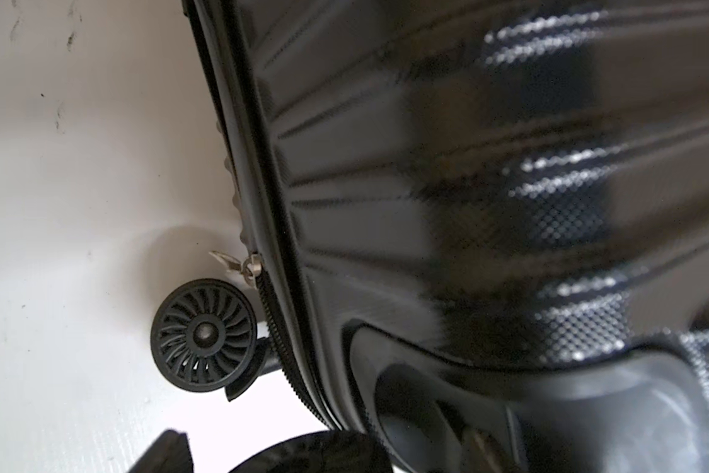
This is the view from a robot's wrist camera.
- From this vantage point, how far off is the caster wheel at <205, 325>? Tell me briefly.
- Roughly 22.6 cm.
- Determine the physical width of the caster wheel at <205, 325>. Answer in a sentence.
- I'd estimate 5.4 cm.
